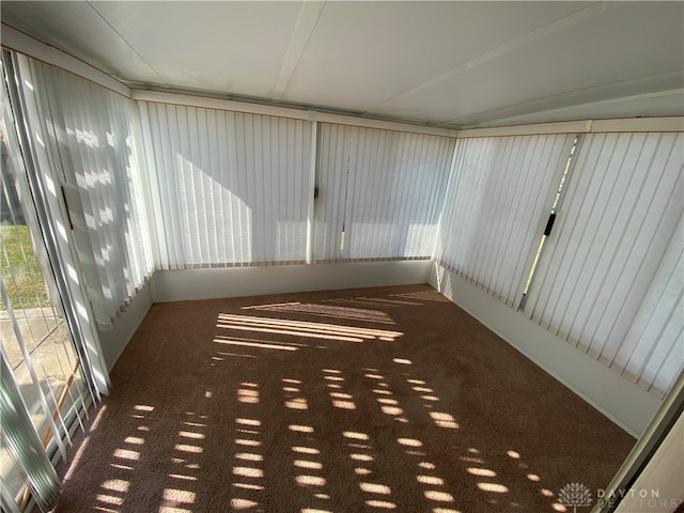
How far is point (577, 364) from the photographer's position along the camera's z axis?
2270 mm

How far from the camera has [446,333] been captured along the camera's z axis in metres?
2.91

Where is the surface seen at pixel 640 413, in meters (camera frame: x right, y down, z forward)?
(2.08, 1.09, 1.90)

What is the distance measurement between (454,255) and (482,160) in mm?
1172

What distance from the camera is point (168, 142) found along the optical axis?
2533 millimetres

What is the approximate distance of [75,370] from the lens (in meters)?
1.68

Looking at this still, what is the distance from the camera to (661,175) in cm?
174

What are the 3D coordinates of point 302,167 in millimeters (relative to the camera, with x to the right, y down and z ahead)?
(-428, -980, 2996)

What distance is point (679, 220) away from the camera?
1.67 m

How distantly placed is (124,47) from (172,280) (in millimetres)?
2186

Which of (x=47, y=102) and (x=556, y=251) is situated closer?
(x=47, y=102)

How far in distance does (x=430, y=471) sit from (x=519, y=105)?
2.64 metres

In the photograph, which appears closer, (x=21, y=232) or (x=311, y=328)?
(x=21, y=232)

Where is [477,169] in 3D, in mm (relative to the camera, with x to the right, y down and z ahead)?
(1577, -1016, 3182)

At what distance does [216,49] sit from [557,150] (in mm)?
2659

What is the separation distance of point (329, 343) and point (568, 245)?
2223mm

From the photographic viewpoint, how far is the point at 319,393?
203 cm

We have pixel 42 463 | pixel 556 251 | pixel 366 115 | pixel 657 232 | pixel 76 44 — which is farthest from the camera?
pixel 366 115

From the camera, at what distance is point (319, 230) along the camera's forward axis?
3316mm

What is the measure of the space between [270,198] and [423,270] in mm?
2419

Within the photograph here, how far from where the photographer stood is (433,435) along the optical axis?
1795 mm

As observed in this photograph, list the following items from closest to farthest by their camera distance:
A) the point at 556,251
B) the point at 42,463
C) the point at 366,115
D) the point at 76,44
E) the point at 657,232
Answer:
1. the point at 42,463
2. the point at 76,44
3. the point at 657,232
4. the point at 556,251
5. the point at 366,115
